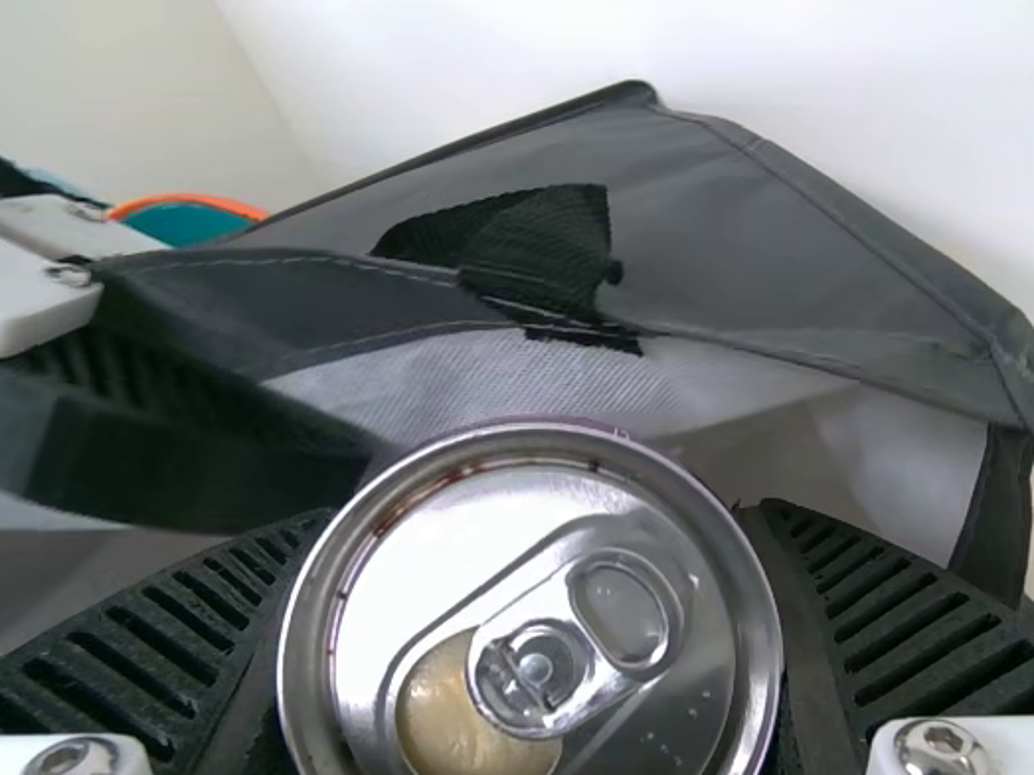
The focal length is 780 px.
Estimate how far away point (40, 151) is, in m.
0.632
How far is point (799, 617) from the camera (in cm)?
9.0
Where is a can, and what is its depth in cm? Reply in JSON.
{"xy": [530, 661], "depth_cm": 8.4}
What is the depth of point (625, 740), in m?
0.083
